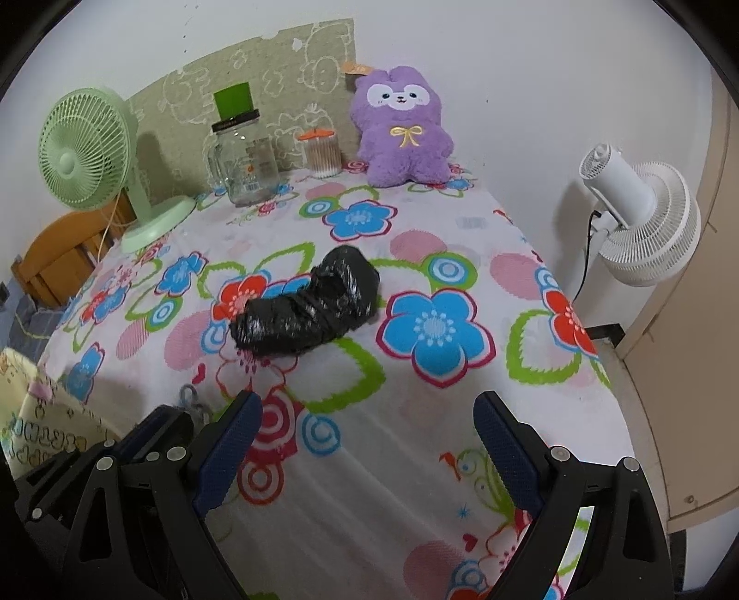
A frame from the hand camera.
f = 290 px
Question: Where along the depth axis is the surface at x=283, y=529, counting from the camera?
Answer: 111 mm

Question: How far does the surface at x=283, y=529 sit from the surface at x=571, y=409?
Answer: 178 mm

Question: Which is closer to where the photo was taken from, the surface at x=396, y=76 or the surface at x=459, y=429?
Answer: The surface at x=459, y=429

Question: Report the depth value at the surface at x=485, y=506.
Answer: 110 mm

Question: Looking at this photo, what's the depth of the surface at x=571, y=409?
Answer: 135 mm

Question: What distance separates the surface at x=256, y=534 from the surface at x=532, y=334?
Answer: 214 mm

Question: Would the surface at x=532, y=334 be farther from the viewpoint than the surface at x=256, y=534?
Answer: Yes

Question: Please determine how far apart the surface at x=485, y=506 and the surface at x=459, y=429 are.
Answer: 46 mm

